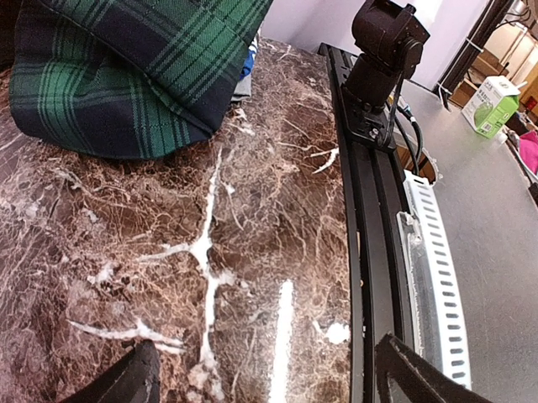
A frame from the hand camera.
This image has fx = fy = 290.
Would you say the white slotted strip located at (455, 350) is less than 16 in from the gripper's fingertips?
yes
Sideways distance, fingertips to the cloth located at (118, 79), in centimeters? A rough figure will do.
left: 10 cm
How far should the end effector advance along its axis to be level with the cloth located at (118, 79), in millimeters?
120 mm
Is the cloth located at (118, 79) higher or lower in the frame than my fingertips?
higher
